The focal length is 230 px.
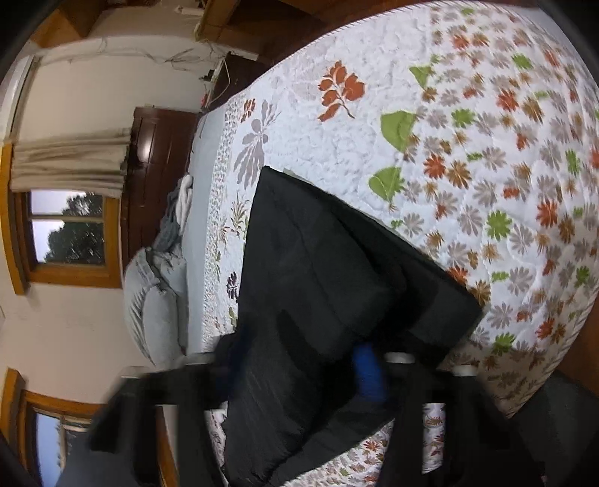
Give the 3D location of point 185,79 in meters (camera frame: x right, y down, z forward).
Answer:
(-0.965, -1.485, 1.342)

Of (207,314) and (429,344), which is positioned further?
(207,314)

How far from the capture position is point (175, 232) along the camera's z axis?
1.388 metres

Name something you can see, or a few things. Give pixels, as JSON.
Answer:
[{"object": "pants", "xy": [318, 244]}]

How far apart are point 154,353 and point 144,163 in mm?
1477

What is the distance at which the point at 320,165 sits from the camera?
18.8 cm

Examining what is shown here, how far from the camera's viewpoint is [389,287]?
0.322 feet

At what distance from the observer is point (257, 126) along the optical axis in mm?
343

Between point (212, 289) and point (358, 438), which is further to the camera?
point (212, 289)

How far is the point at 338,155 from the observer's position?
16.9 cm

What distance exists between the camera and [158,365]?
4.306 ft

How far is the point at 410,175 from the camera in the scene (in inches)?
4.65

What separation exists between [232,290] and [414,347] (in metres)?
0.382

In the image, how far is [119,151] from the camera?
4.159 ft

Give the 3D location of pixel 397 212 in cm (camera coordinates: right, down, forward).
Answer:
(5.9, -2.5, 12.8)

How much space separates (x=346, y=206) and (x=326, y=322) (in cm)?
8.2

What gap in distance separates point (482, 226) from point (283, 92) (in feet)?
0.991

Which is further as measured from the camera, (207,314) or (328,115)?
(207,314)
